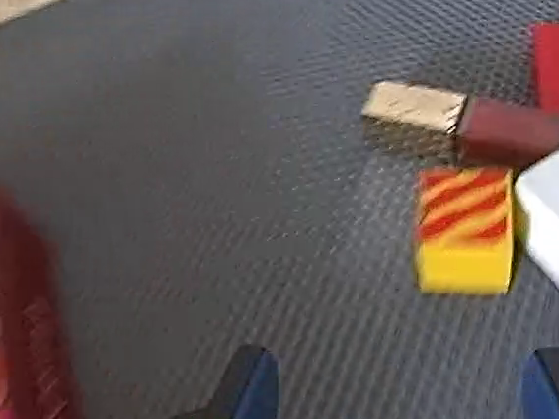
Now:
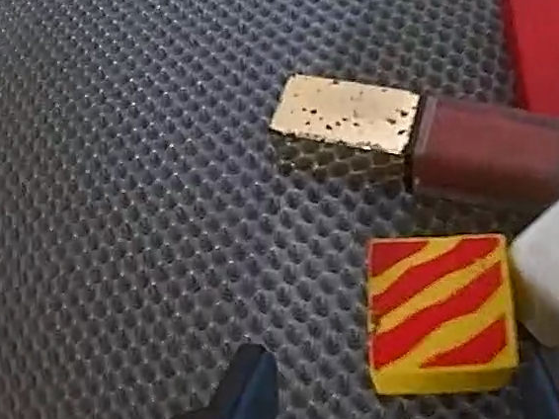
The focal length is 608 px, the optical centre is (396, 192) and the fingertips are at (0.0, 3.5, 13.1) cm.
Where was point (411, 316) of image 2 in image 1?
[446, 214]
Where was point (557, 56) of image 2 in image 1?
out of view
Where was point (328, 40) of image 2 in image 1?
[410, 58]
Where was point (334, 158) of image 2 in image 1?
[405, 132]
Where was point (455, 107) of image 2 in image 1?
[490, 103]
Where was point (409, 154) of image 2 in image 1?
[456, 131]
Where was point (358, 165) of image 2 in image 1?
[421, 137]
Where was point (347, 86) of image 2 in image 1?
[417, 89]
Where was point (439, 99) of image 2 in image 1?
[479, 98]
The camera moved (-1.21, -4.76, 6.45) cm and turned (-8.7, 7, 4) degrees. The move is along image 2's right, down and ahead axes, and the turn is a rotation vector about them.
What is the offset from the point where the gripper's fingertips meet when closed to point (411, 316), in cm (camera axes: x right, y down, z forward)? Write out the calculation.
Match in image 1: (446, 214)
Lens distortion: small
Without the rotation = (446, 214) rotated by (8.7, -7, -4) degrees = (370, 120)
Disparity in y = 120 − 316 = -196 px
Pixels from centre = 120 − 192 = -72 px
Depth = (focal length × move down − pixels from centre × move ahead) / disparity = (608 × (-4.76) − (-72) × 6.45) / (-196) = (-2894.08 − (-464.4)) / (-196) = -2429.68 / (-196) = 12.4 cm
Right of the camera = (x − centre x) × depth / focal length = (411 − 396) × 12.4 / 608 = 0.3 cm
Down from the camera = (y − centre y) × depth / focal length = (316 − 192) × 12.4 / 608 = 2.5 cm
From the fingertips = (right, down, depth) − fingertips = (0.3, 2.5, 12.4) − (0.0, 3.5, 13.1) = (0.3, -1.0, -0.7) cm
Between the fingers? maybe
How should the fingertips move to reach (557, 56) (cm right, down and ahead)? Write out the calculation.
Match in image 1: out of view, so can't triangulate
Estimated depth ≈ 16.9 cm
Right of the camera ≈ 4.7 cm
Down from the camera ≈ -3.9 cm
From the fingertips = (right, down, depth) − fingertips = (4.7, -3.9, 16.9) − (0.0, 3.5, 13.1) = (4.7, -7.4, 3.8) cm
Between the fingers? no
